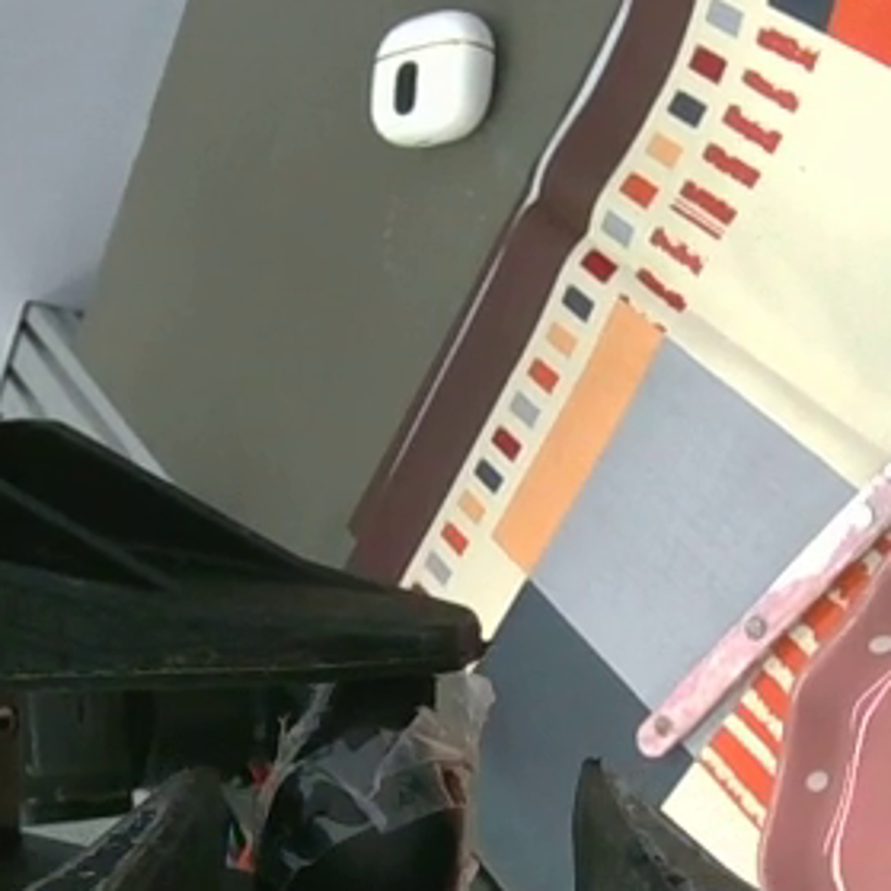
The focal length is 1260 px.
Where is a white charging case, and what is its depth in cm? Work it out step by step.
Pixel: (435, 62)
Edge pixels: (432, 14), (432, 145)
Apparent size = 145 - 14 = 131 px
Physical size ~ 4.5 cm
Depth = focal length * physical size / apparent size = 1260 * 4.5 / 131 = 43.3 cm
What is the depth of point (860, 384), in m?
0.35
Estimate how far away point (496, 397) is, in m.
0.46
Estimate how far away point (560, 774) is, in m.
0.43
